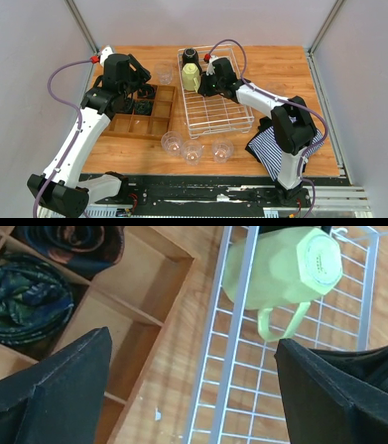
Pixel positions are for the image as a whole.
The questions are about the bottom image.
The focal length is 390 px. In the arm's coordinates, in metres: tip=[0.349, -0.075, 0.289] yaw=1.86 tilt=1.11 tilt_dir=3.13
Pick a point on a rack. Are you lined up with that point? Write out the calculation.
Rack: pixel (258, 381)
Spot straight below the gripper: (52, 347)
Gap right in the image ≈ 0.261 m
Gap up in the image ≈ -0.038 m
Image right, in the arm's axes = (cos(yaw), sin(yaw)) = (cos(1.86), sin(1.86)) = (-0.285, 0.958)
Image up, in the arm's axes = (-sin(yaw), cos(yaw)) = (-0.958, -0.285)
Move = gap right * image right + gap up * image up = 0.261 * (-0.285, 0.958) + (-0.038) * (-0.958, -0.285) = (-0.038, 0.261) m
Goal = tip + move = (0.349, -0.075) + (-0.038, 0.261) = (0.311, 0.186) m
Length of the move = sqrt((-0.038)^2 + 0.261^2) = 0.264 m
Lined up (within 0.02 m)? 0.264 >= 0.02, so no
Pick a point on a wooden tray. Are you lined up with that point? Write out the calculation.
Wooden tray: pixel (160, 306)
Spot straight below the gripper: (52, 347)
Gap right in the image ≈ 0.106 m
Gap up in the image ≈ 0.047 m
Image right, in the arm's axes = (cos(yaw), sin(yaw)) = (cos(1.86), sin(1.86)) = (-0.285, 0.958)
Image up, in the arm's axes = (-sin(yaw), cos(yaw)) = (-0.958, -0.285)
Move = gap right * image right + gap up * image up = 0.106 * (-0.285, 0.958) + 0.047 * (-0.958, -0.285) = (-0.075, 0.088) m
Goal = tip + move = (0.349, -0.075) + (-0.075, 0.088) = (0.274, 0.013) m
Length of the move = sqrt((-0.075)^2 + 0.088^2) = 0.116 m
Lined up (within 0.02 m)? 0.116 >= 0.02, so no
